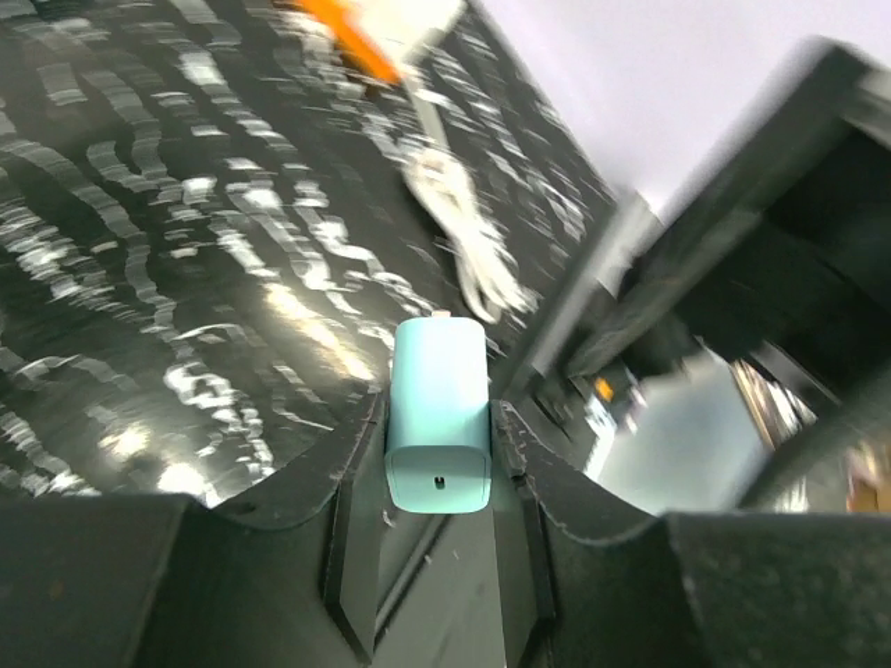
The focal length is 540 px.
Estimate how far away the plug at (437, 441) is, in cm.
14.4
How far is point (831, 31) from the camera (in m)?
0.560
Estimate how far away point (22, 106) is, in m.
0.343
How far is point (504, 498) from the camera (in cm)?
9.7
